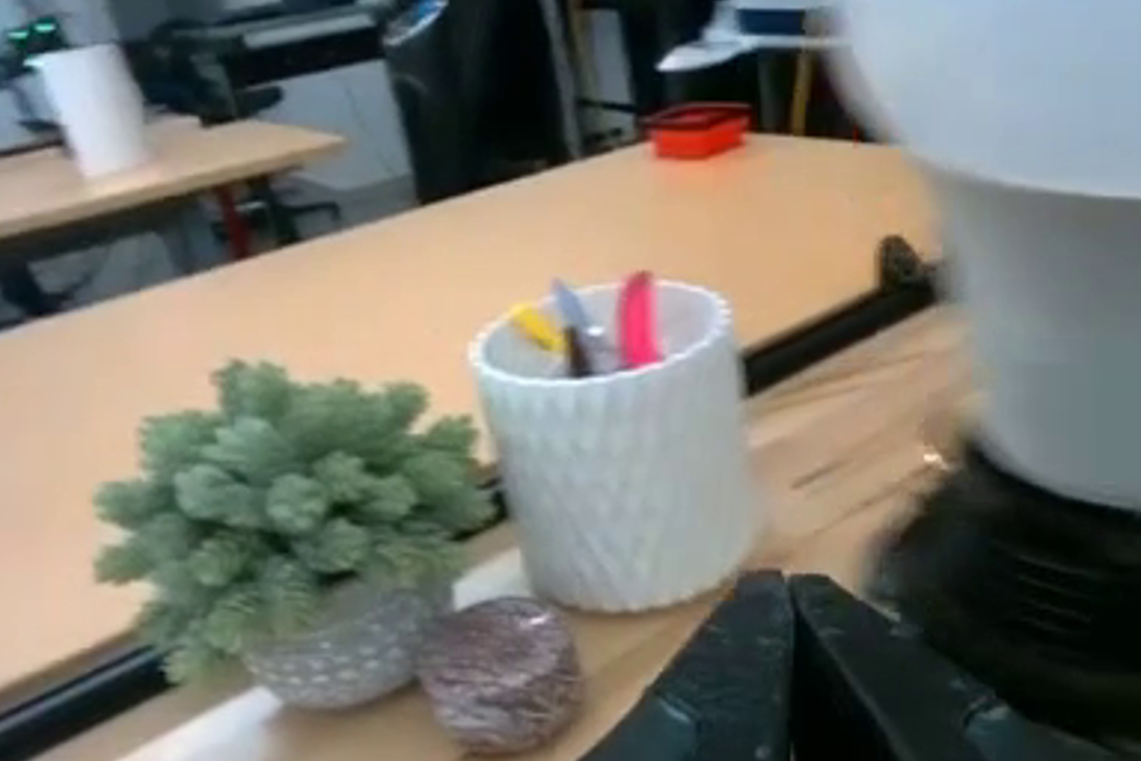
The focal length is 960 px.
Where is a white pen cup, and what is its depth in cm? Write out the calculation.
Position in the image: (610, 447)
Opposite edges: (501, 481), (744, 425)
Span in pixels = sqrt((744 - 501)**2 + (481 - 425)**2) = 249 px
Actual span ~ 11.4 cm
Distance = focal length * actual span / span in pixels = 960 * 11.4 / 249 = 44.0 cm
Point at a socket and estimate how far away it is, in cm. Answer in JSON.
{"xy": [1109, 610], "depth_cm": 9.4}
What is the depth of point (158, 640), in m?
0.367
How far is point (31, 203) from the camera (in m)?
1.846
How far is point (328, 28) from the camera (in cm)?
288.4
